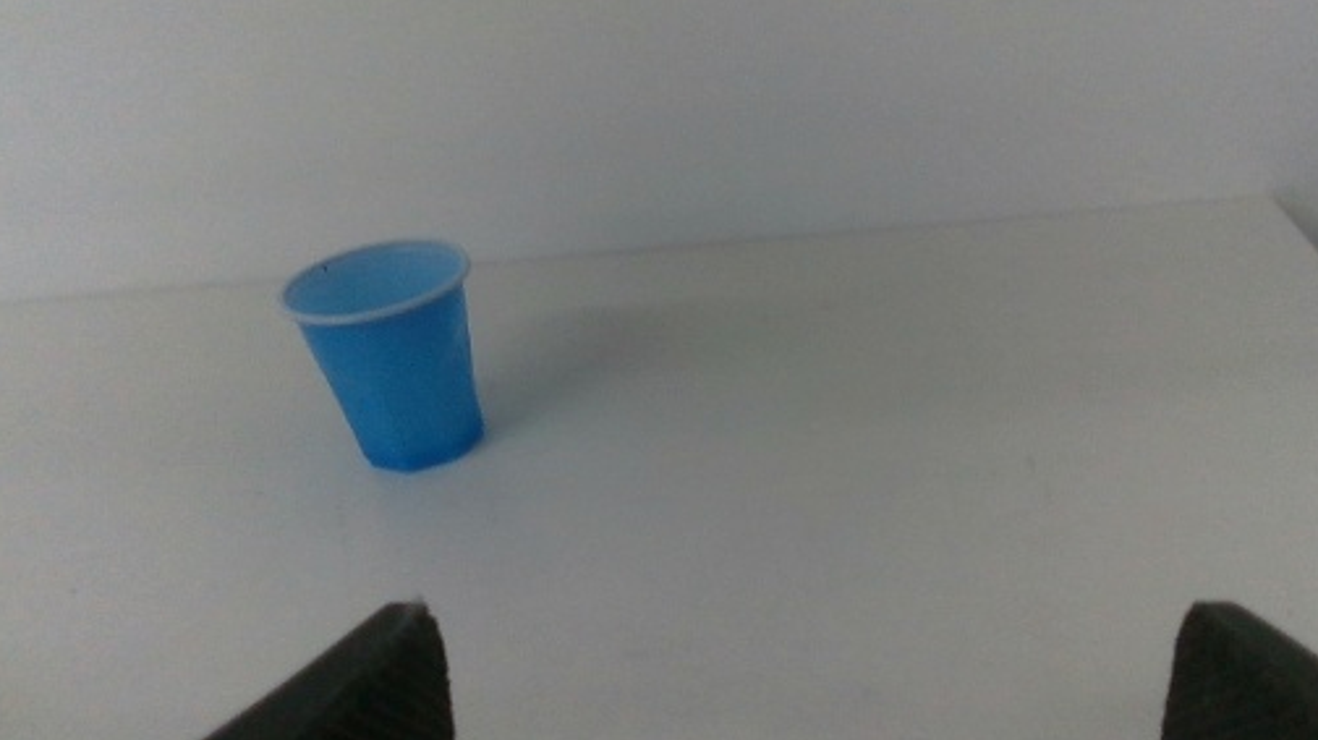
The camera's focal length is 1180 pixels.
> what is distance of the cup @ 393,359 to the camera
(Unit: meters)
about 0.44 m
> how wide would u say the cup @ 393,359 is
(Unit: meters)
about 0.06 m
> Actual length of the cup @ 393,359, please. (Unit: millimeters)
about 93 mm
